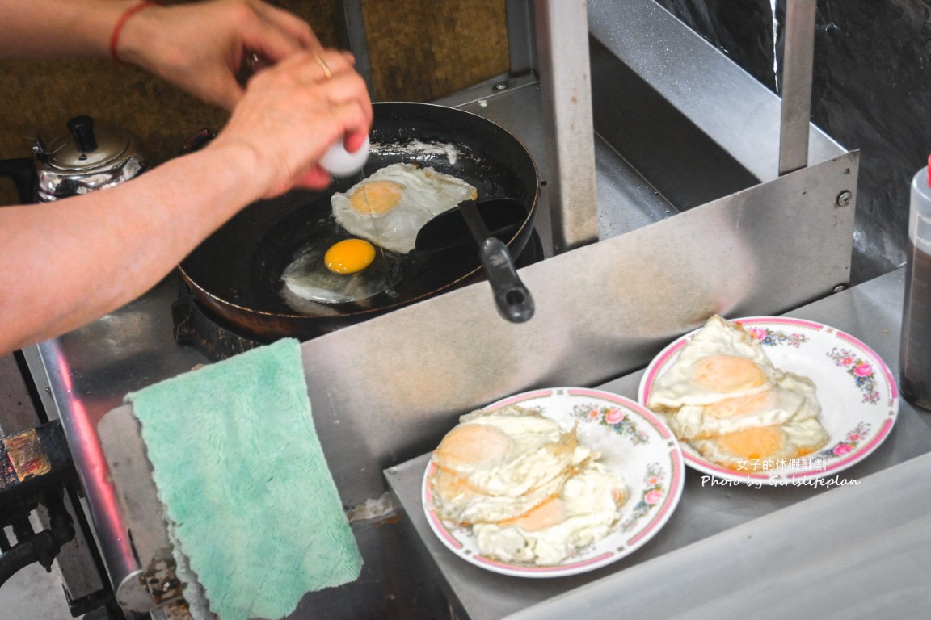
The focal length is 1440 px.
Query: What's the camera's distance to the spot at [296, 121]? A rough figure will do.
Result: 103cm
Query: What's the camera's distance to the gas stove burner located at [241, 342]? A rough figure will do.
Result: 118cm
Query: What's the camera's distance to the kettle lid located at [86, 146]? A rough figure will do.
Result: 131cm
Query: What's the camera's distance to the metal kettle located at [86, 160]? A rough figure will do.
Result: 131cm
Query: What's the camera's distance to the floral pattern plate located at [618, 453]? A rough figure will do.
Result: 111cm
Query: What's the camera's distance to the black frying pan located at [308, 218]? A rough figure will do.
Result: 133cm
